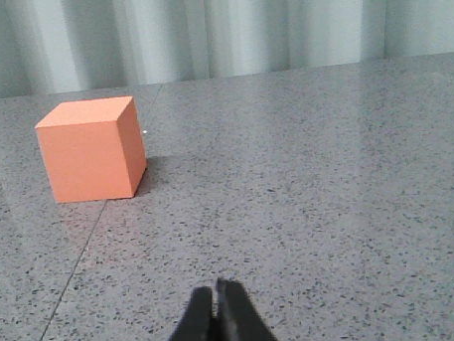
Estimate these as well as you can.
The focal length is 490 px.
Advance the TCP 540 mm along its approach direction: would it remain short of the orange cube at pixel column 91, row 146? No
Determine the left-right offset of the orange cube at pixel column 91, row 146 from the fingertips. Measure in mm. Left 90 mm
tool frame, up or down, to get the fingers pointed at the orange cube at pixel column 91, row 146 Down
